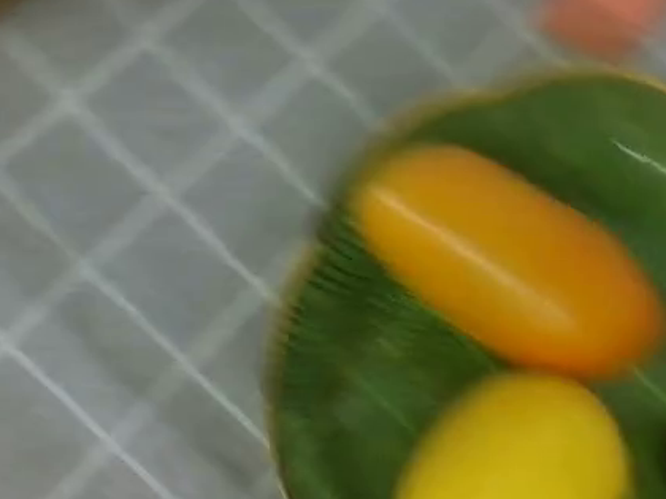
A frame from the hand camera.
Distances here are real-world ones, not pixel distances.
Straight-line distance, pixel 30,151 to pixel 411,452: 17.2 cm.
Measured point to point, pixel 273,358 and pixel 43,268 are 8.7 cm apart.
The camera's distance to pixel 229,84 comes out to 54.2 cm.
